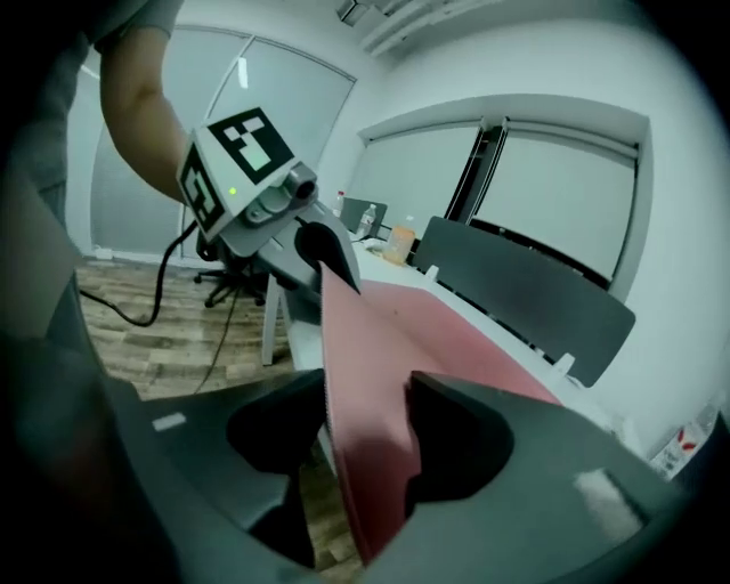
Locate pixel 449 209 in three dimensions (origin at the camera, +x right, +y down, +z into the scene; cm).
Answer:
(44.8, -42.2, 84.5)

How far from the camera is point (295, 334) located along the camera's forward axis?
16.1 centimetres

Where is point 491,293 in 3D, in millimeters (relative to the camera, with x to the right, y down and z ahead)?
(399, 25, 487)

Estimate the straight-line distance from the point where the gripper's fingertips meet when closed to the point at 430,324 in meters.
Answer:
0.216

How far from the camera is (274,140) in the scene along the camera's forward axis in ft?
0.294

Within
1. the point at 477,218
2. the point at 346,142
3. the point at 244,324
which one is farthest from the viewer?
the point at 346,142

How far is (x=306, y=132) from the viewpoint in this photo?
123.7 centimetres

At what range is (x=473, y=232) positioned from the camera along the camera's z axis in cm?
54.3

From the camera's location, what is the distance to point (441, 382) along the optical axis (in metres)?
0.068

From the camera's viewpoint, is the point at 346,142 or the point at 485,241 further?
the point at 346,142

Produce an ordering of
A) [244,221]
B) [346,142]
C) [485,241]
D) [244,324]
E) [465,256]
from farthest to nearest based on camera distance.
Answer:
1. [346,142]
2. [244,324]
3. [465,256]
4. [485,241]
5. [244,221]

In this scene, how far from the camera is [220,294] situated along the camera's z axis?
1.112 meters

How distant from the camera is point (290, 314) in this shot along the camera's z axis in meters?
0.185

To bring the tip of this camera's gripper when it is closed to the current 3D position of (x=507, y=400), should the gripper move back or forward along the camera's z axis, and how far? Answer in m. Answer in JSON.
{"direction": "back", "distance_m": 0.065}

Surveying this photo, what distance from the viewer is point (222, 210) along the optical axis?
74 mm

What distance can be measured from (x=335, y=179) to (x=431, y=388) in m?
1.945

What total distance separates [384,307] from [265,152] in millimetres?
253

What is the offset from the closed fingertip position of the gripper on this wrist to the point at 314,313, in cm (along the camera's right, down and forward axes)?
(-6.0, -1.9, 9.7)

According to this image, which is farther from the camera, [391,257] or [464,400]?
[391,257]

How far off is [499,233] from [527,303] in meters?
0.439

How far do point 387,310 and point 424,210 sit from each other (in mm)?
904

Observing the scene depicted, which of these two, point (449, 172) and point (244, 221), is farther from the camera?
point (449, 172)

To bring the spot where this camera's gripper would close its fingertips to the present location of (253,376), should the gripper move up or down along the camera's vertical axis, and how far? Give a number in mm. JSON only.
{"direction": "down", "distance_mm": 418}

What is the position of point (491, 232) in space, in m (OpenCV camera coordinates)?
(0.589, -0.259, 0.700)

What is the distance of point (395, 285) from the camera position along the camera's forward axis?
42.4 centimetres

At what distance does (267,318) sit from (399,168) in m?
1.332

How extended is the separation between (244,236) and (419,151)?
136.1 centimetres
